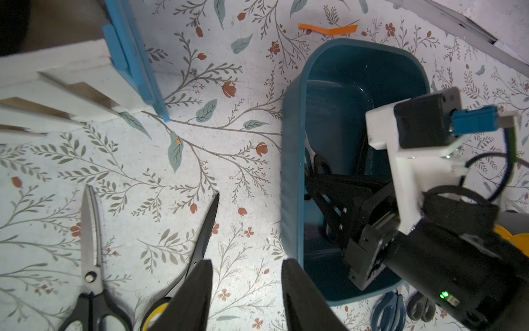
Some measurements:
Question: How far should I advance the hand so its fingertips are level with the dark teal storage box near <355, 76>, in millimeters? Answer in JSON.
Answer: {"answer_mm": 198}

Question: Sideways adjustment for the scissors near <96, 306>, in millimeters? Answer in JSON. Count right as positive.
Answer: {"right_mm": -153}

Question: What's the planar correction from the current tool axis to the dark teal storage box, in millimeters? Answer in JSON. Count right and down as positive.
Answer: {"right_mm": 132, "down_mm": -75}

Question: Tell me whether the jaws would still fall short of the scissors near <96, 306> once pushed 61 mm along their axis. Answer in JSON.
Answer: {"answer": false}

